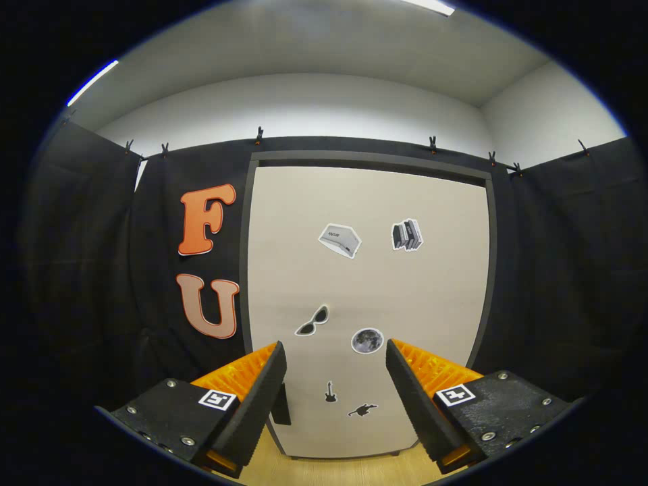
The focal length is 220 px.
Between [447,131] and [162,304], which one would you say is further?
[447,131]

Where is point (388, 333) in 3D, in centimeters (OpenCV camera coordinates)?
(7.7, 12.5, 24.0)

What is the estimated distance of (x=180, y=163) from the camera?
88.6 centimetres

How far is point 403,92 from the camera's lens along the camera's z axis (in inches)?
59.24

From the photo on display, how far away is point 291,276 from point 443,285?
0.19 metres

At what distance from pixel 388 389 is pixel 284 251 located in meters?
0.26

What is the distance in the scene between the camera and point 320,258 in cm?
25.3

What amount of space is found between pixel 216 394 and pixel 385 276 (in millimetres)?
220

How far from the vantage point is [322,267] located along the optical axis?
0.826 ft

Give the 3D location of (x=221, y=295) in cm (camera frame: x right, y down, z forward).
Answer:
(-40.2, 22.7, 77.4)

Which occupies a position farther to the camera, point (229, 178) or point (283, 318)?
point (229, 178)

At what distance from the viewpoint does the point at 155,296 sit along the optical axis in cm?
79.1

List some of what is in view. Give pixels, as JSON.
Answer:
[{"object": "small dark handle", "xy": [282, 406]}]

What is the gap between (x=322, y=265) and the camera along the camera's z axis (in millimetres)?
252

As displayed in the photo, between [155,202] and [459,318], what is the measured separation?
49.31 inches

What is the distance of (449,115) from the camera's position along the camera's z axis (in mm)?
1480

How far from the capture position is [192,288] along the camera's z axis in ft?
2.58

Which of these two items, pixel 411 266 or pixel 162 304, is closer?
pixel 411 266
